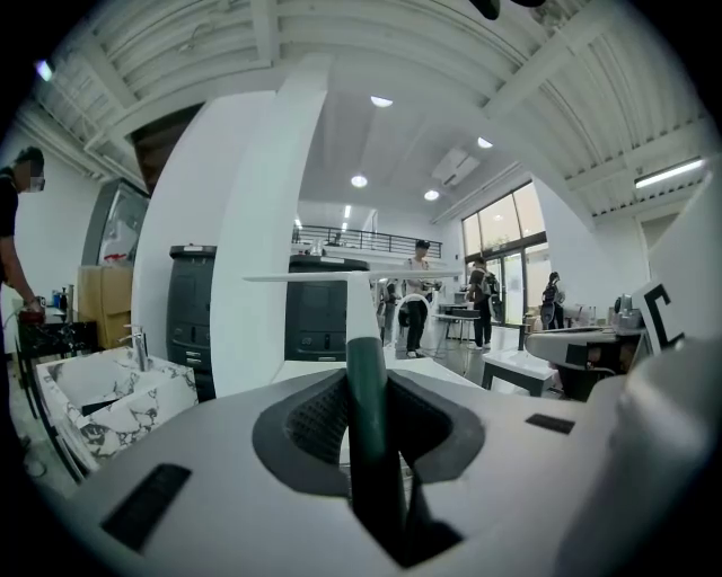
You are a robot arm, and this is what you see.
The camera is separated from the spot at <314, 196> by 527 cm.
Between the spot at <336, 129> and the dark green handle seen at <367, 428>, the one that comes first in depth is the dark green handle seen at <367, 428>.
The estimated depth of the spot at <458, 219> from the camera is 625 cm.
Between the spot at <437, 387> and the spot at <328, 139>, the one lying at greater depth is the spot at <328, 139>.
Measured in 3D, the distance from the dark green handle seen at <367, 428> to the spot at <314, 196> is 629 cm.
